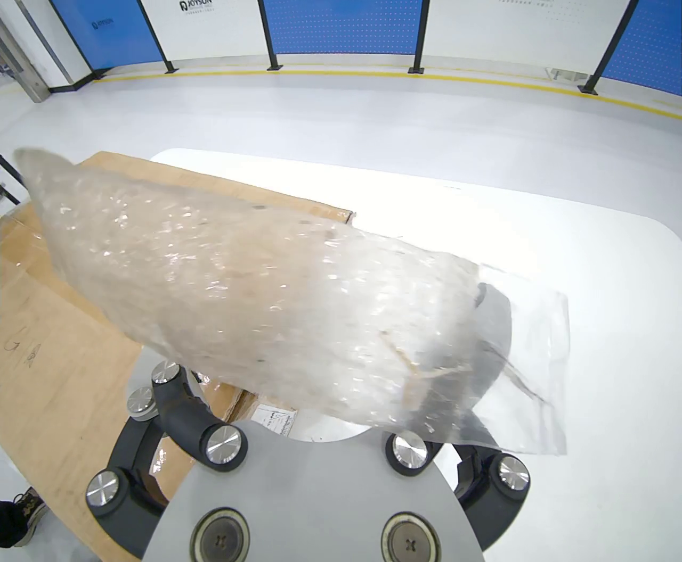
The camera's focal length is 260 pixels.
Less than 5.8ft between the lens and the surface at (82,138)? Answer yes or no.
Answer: no
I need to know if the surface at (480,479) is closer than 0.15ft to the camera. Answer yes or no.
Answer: no
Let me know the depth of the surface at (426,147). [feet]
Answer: 5ft
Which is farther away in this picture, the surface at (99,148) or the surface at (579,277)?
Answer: the surface at (99,148)
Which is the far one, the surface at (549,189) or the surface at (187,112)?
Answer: the surface at (187,112)
